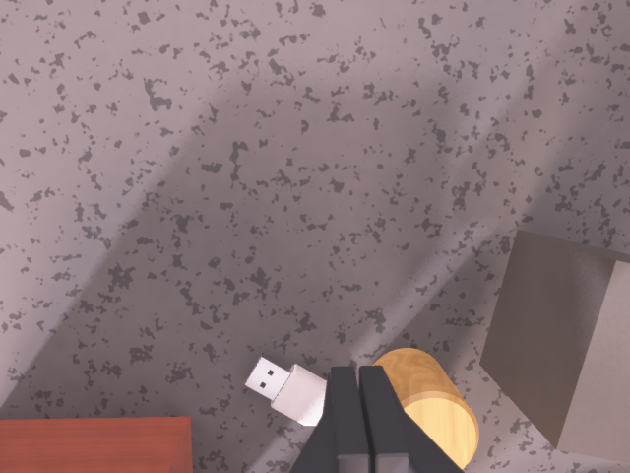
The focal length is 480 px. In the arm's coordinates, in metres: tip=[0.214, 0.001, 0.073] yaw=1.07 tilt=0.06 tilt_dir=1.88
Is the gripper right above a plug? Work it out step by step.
Plug: at (288, 389)
Where the gripper would land: (344, 351)
Offset right in the picture ≈ -0.021 m
Offset up in the picture ≈ -0.010 m
Picture right, in the arm's axes = (cos(yaw), sin(yaw)) = (cos(1.07), sin(1.07)) = (0.480, 0.877)
Picture up, in the arm's axes = (-sin(yaw), cos(yaw)) = (-0.877, 0.480)
Move = offset right · picture right + offset up · picture up = -0.021 · (0.480, 0.877) + (-0.010) · (-0.877, 0.480) = (-0.001, -0.023) m
Target = tip + move = (0.214, 0.001) + (-0.001, -0.023) = (0.213, -0.022) m
Length of the move = √((-0.001)² + (-0.023)²) = 0.023 m
Lined up (within 0.02 m)? 0.023 ≥ 0.02, so no
